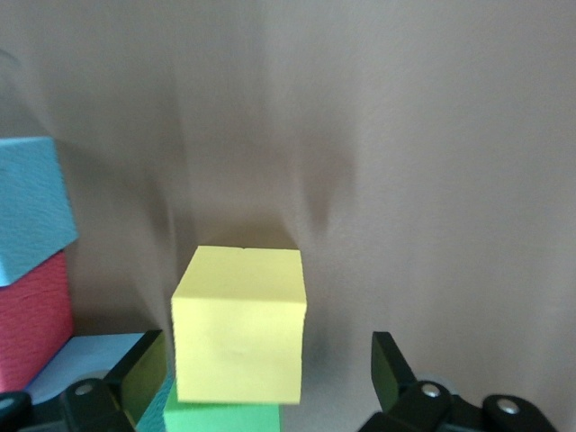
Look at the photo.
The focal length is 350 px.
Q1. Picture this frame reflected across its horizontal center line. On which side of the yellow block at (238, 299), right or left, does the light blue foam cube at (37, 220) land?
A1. Left.

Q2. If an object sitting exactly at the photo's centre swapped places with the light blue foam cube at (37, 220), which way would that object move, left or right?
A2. Left.

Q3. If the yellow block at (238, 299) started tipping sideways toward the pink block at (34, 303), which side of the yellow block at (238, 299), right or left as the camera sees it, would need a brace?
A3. Left.

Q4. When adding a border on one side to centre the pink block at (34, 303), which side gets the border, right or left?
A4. Left.

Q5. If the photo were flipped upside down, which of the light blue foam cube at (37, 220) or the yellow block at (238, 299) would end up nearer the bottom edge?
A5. The light blue foam cube.

